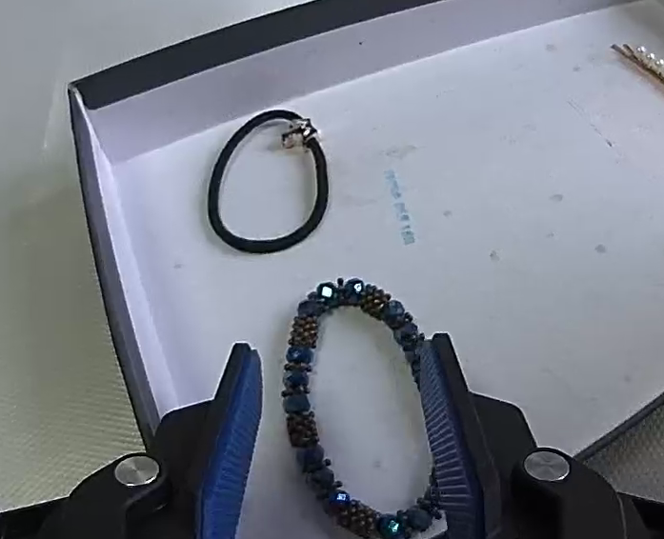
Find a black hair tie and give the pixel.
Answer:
[267, 194]

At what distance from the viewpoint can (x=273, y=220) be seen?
0.189 metres

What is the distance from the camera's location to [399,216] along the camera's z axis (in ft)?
0.613

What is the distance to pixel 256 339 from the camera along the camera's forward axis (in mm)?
166

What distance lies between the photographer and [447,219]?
185 mm

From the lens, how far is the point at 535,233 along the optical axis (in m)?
0.180

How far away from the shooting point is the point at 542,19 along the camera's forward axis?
24.2cm

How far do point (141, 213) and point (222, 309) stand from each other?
0.164 ft

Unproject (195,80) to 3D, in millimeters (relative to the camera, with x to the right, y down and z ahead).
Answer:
(-48, -66, 196)

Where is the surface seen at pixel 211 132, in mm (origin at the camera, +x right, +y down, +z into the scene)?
(-45, -51, 212)

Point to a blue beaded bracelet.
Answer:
[355, 413]

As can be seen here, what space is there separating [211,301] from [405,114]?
0.330 ft

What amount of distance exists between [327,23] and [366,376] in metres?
0.127

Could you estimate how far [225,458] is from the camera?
8.9 centimetres

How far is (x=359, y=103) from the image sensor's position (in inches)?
8.57

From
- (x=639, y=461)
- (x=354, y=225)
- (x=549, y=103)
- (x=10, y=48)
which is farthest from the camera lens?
(x=10, y=48)

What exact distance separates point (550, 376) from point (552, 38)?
0.164 m

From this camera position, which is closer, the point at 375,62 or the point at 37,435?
the point at 37,435

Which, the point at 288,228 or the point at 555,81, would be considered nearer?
the point at 288,228
